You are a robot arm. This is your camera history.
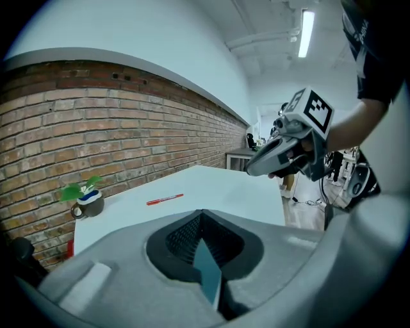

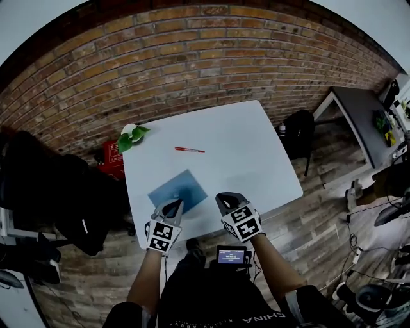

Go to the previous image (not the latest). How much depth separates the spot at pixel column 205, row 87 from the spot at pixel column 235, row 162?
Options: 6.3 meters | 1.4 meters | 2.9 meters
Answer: 1.4 meters
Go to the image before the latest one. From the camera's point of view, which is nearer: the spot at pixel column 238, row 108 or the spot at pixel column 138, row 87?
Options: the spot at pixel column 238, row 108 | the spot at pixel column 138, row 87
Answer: the spot at pixel column 138, row 87
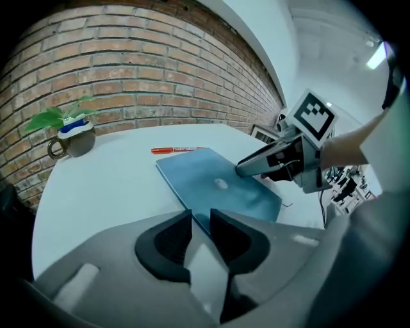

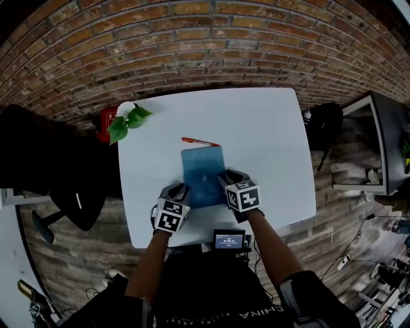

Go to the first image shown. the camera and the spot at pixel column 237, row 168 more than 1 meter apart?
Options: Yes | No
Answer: Yes
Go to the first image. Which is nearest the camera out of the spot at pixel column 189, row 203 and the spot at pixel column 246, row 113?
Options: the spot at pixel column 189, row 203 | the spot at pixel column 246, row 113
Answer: the spot at pixel column 189, row 203
